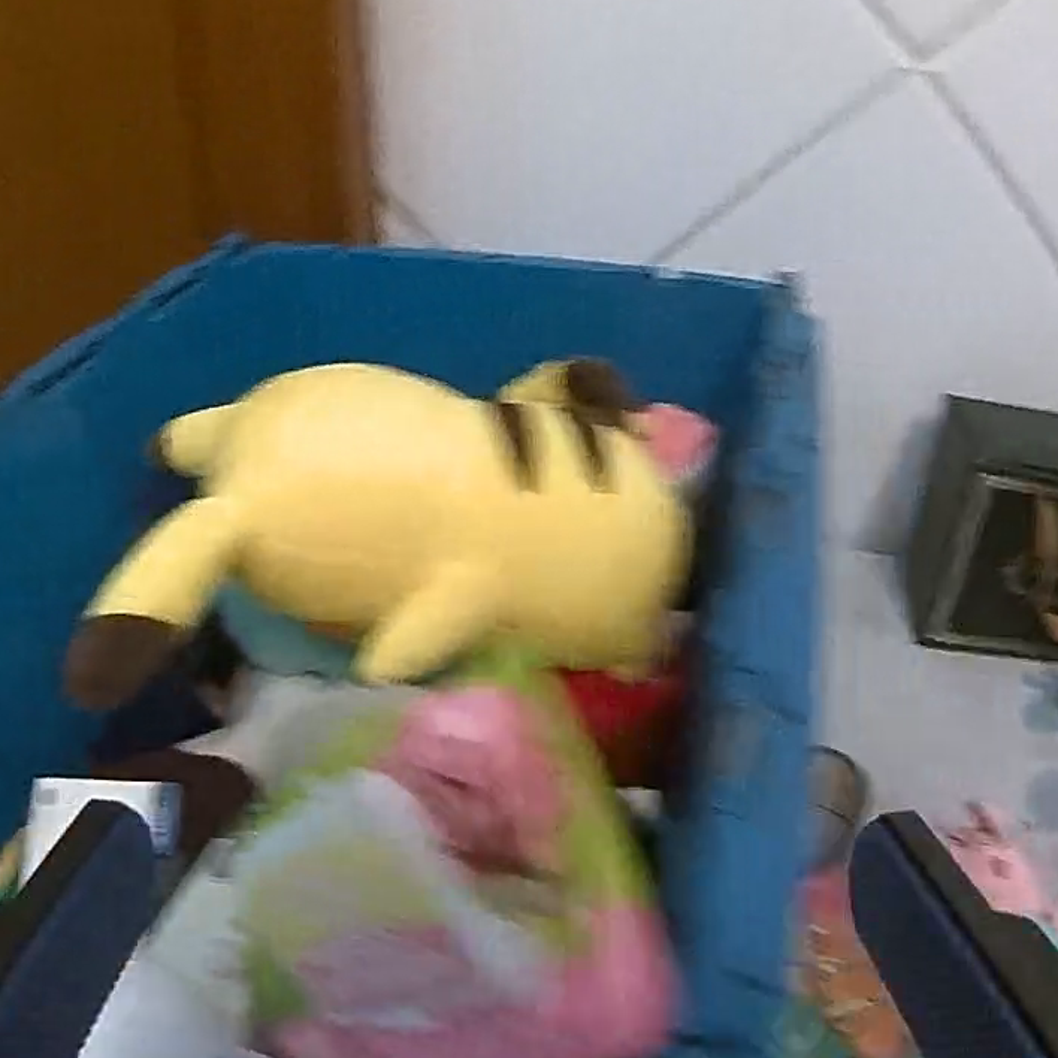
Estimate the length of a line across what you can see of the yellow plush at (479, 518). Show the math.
True size ~ 23.5 cm
Endpoints: (137, 541), (682, 505)
Apparent size = sqrt((682 - 137)**2 + (541 - 505)**2) = 546 px
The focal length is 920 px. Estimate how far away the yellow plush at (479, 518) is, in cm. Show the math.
Distance = focal length * true size / apparent size = 920 * 23.5 / 546 = 39.6 cm
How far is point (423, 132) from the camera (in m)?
0.73
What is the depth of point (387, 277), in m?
0.62
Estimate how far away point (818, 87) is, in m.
0.61
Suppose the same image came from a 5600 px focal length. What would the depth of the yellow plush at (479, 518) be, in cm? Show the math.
Distance = focal length * true size / apparent size = 5600 * 23.5 / 546 = 241.0 cm
